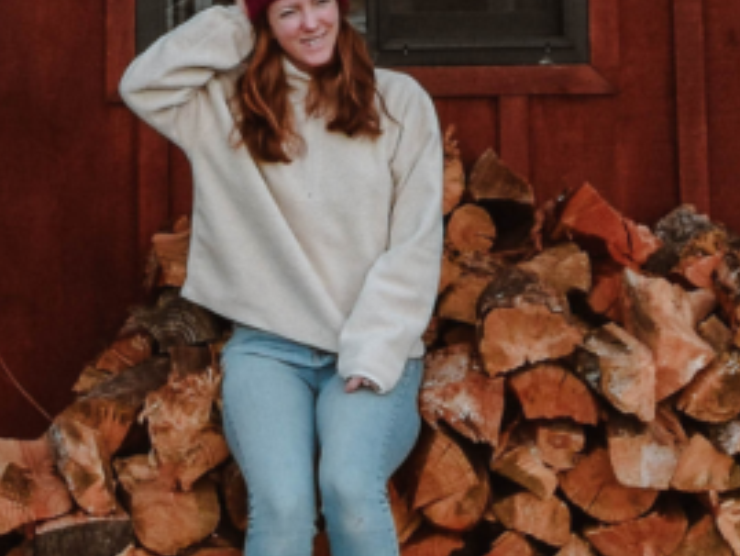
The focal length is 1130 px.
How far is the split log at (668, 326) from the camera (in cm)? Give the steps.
Endpoints: (625, 268), (677, 391)
Physical size ≈ 29.2 cm
Apparent size = sqrt((677 - 625)^2 + (391 - 268)^2) = 134 px
Distance = focal length * physical size / apparent size = 1130 * 29.2 / 134 = 246.2 cm
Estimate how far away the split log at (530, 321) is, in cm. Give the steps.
Endpoints: (513, 266), (513, 369)
Physical size ≈ 22.3 cm
Apparent size = 369 - 266 = 103 px
Distance = focal length * physical size / apparent size = 1130 * 22.3 / 103 = 244.7 cm
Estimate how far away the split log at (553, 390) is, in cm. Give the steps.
Endpoints: (511, 389), (595, 397)
Physical size ≈ 18.1 cm
Apparent size = sqrt((595 - 511)^2 + (397 - 389)^2) = 84 px
Distance = focal length * physical size / apparent size = 1130 * 18.1 / 84 = 243.5 cm
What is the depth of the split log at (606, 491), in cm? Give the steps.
Endpoints: (579, 457), (647, 511)
Physical size ≈ 18.4 cm
Apparent size = sqrt((647 - 579)^2 + (511 - 457)^2) = 87 px
Distance = focal length * physical size / apparent size = 1130 * 18.4 / 87 = 239.0 cm
